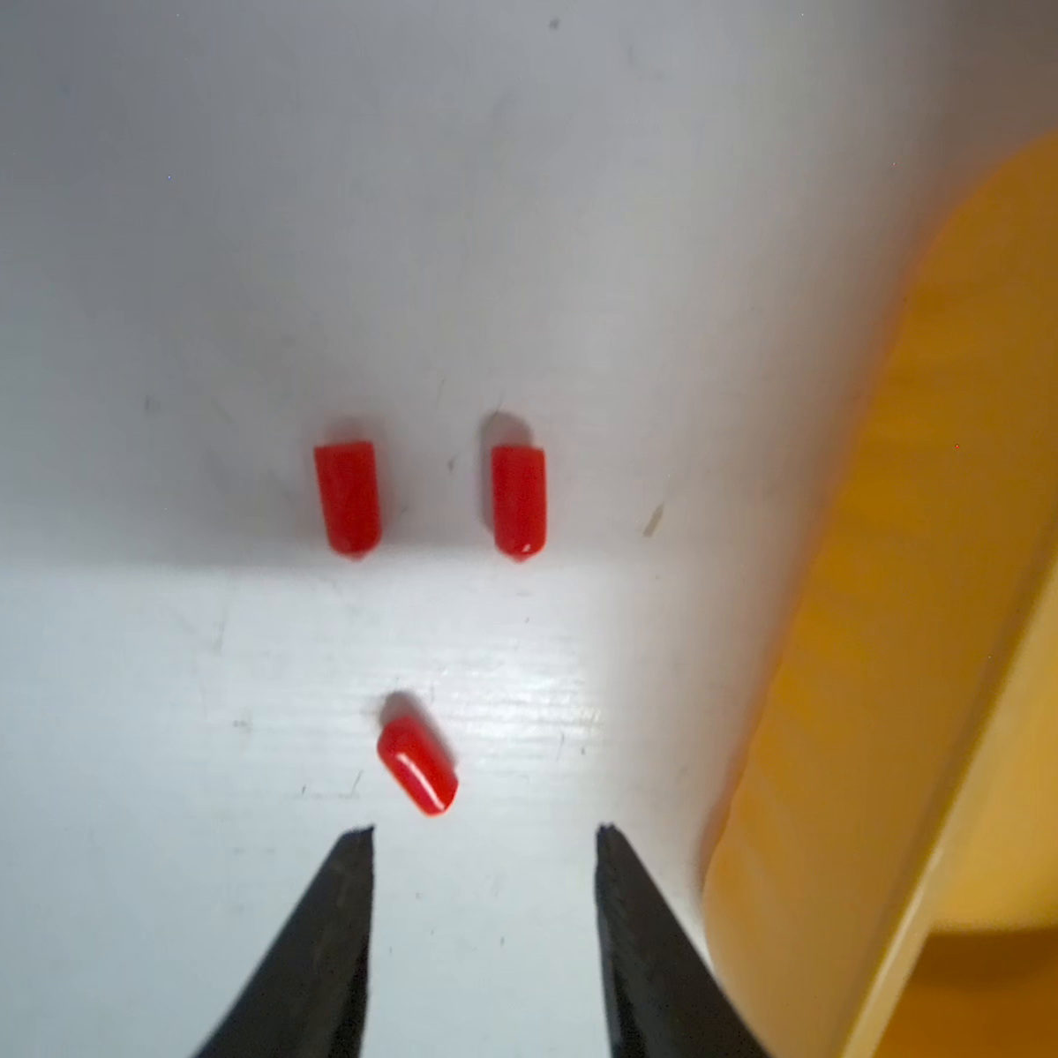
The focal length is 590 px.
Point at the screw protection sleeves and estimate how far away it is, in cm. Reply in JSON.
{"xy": [418, 766], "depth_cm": 14.3}
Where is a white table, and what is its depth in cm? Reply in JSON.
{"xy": [13, 734], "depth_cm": 13.9}
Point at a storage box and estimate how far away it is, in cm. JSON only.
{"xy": [929, 549], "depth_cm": 10.9}
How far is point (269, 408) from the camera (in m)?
0.13
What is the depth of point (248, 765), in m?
0.15
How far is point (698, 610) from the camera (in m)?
0.15
